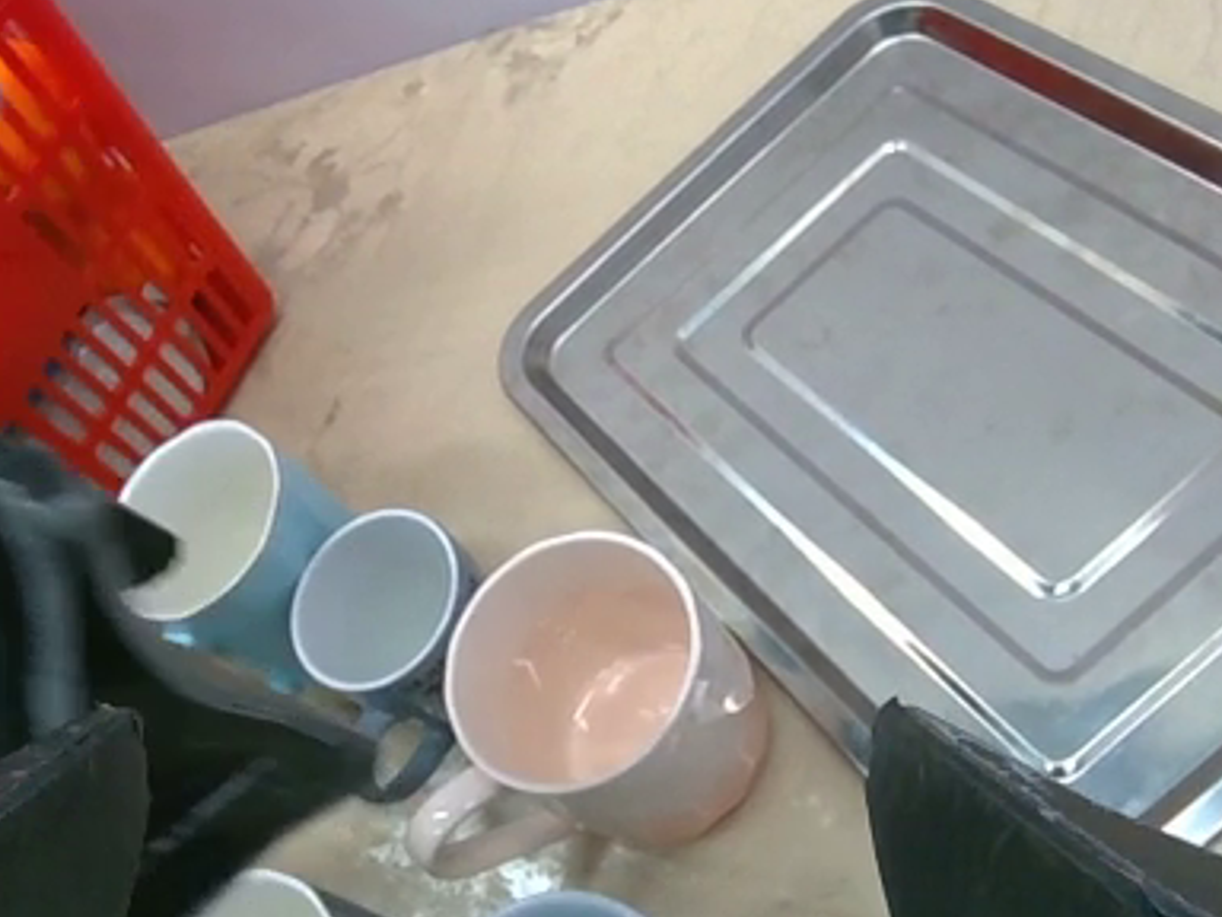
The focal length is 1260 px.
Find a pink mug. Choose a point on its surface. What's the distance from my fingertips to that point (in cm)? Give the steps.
Where the fingertips would meet: pixel (500, 737), depth ≈ 14.9 cm
Pink mug: pixel (603, 702), depth ≈ 48.1 cm
Ahead = object depth - fingertip depth = 48.1 - 14.9 = 33.2 cm
Right of the fingertips ≈ 3.6 cm
Down from the fingertips ≈ 2.6 cm
Straight-line distance = sqrt(ahead^2 + right^2 + down^2) = sqrt(33.2^2 + 3.6^2 + 2.6^2) = 33.5 cm
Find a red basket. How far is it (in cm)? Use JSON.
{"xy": [52, 278], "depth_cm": 53.6}
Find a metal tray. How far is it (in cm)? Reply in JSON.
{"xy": [1064, 421], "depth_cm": 44.1}
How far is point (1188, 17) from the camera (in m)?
0.486
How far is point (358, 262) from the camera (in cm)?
65.1
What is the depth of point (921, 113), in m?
0.524
